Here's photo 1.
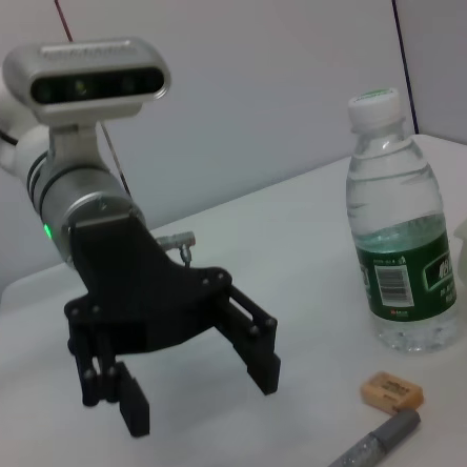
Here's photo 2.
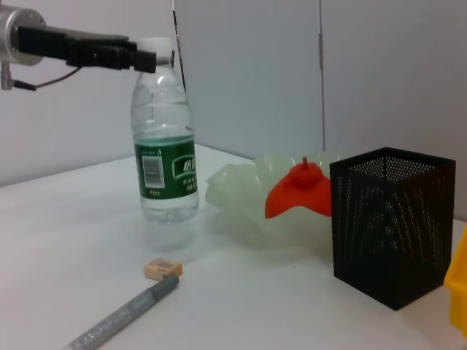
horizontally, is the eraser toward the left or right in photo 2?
left

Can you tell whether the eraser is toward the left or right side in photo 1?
right

